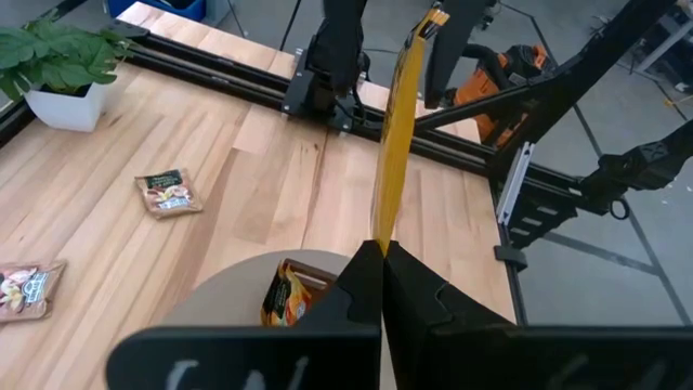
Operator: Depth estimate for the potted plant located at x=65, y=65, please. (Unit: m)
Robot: 0.391 m
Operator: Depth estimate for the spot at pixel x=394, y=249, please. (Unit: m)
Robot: 0.097 m
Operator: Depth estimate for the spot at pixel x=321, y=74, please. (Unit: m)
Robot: 0.567 m
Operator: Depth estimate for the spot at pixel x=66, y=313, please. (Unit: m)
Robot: 0.348 m
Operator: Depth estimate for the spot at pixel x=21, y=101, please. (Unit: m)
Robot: 0.445 m
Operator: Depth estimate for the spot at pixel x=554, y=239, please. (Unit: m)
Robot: 1.945 m
